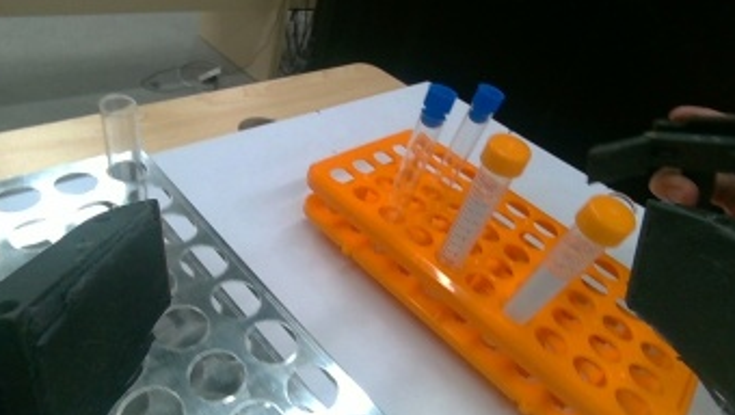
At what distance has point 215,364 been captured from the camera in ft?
0.52

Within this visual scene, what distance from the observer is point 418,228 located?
0.950 feet

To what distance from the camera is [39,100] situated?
146.6 cm

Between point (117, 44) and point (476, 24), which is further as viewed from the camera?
point (117, 44)

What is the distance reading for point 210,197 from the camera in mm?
331

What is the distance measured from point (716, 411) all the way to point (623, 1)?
2.911ft

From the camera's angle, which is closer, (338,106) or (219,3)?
(338,106)

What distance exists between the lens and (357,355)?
26.4 cm

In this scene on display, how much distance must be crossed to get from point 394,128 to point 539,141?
77.5 centimetres

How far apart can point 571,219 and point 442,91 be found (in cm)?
24.3

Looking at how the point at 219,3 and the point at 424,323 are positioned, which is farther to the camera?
the point at 219,3

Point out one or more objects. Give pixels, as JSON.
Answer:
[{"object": "uncapped clear tube", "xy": [119, 143]}]

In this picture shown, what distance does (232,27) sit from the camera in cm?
188.9

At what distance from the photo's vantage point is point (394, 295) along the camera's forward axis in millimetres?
290

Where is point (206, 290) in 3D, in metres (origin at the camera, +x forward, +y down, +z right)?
(0.181, 0.033, -0.063)

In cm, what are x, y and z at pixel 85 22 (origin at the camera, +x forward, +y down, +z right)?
(196.7, -80.1, -122.1)

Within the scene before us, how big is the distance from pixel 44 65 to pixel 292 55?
895 mm

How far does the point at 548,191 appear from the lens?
0.46m
